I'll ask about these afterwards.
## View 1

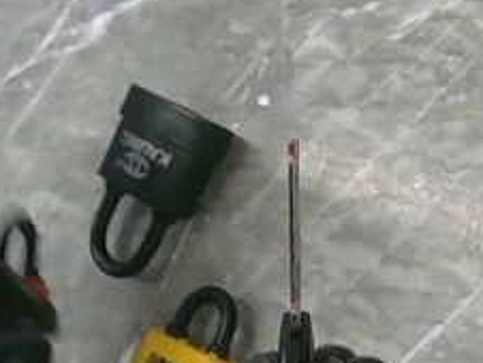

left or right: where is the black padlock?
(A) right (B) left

(B)

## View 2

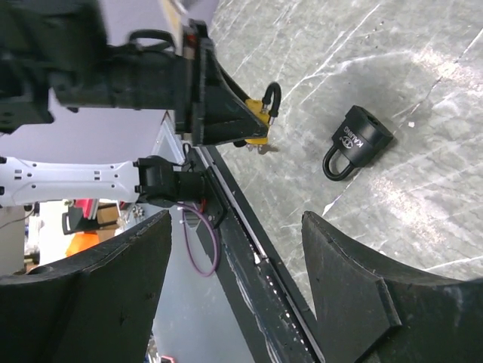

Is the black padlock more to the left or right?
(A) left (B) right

(B)

